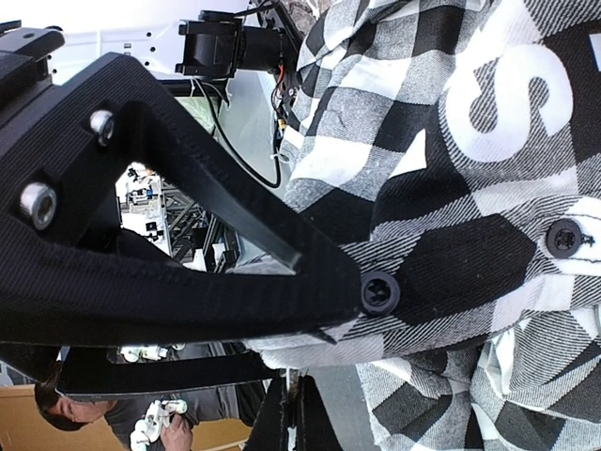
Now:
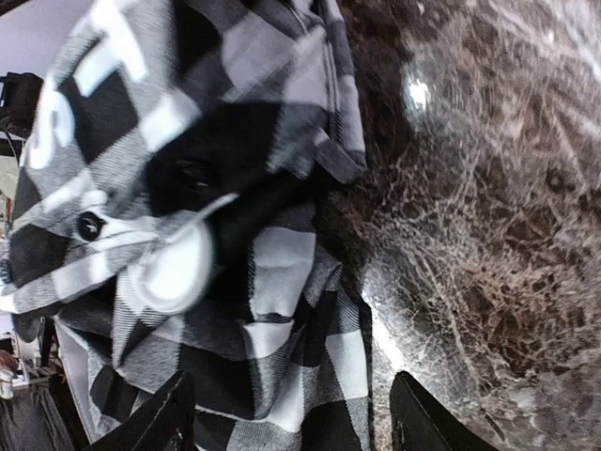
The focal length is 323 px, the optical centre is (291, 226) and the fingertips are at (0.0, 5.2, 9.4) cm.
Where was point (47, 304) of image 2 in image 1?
[462, 340]
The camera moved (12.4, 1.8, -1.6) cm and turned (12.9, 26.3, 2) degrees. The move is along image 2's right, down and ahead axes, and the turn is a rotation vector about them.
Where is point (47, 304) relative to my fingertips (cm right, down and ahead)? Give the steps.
Match in image 1: (462, 340)
Lens distortion: too large to triangulate
Depth by eye ≈ 11.4 cm
Right of the camera ≈ -11.1 cm
Down from the camera ≈ 3.6 cm
From the fingertips = (right, down, depth) − fingertips = (-11.1, 3.6, 11.4) − (0.0, 5.2, 9.4) = (-11.1, -1.6, 2.0) cm
Between the fingers? no
